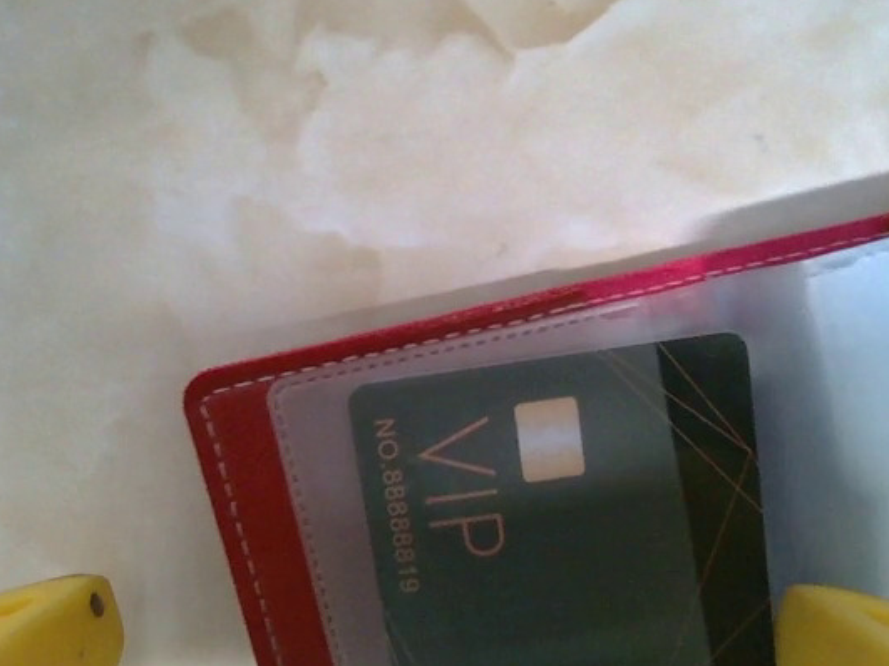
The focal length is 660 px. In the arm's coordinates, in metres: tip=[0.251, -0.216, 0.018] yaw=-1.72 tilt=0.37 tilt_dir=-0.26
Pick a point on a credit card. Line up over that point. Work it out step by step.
Credit card: at (565, 526)
Going straight down, the gripper lands at: (446, 613)
Offset right in the picture ≈ 0.016 m
Offset up in the picture ≈ 0.014 m
Picture right, in the arm's axes = (cos(yaw), sin(yaw)) = (cos(-1.72), sin(-1.72)) = (-0.149, -0.989)
Picture up, in the arm's axes = (-sin(yaw), cos(yaw)) = (0.989, -0.149)
Move = offset right × picture right + offset up × picture up = 0.016 × (-0.149, -0.989) + 0.014 × (0.989, -0.149) = (0.011, -0.018) m
New position = tip + move = (0.251, -0.216) + (0.011, -0.018) = (0.262, -0.234) m
Length of the move = √(0.011² + (-0.018)²) = 0.021 m
Already lined up (within 0.02 m)? 0.021 ≥ 0.02, so no
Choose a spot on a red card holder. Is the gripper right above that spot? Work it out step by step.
Red card holder: at (248, 484)
Going straight down, the gripper lands at: (446, 613)
Offset right in the picture ≈ -0.028 m
Offset up in the picture ≈ 0.018 m
Picture right, in the arm's axes = (cos(yaw), sin(yaw)) = (cos(-1.72), sin(-1.72)) = (-0.149, -0.989)
Picture up, in the arm's axes = (-sin(yaw), cos(yaw)) = (0.989, -0.149)
Move = offset right × picture right + offset up × picture up = -0.028 × (-0.149, -0.989) + 0.018 × (0.989, -0.149) = (0.022, 0.025) m
New position = tip + move = (0.251, -0.216) + (0.022, 0.025) = (0.273, -0.191) m
Length of the move = √(0.022² + 0.025²) = 0.033 m
Lined up (within 0.02 m)? 0.033 ≥ 0.02, so no
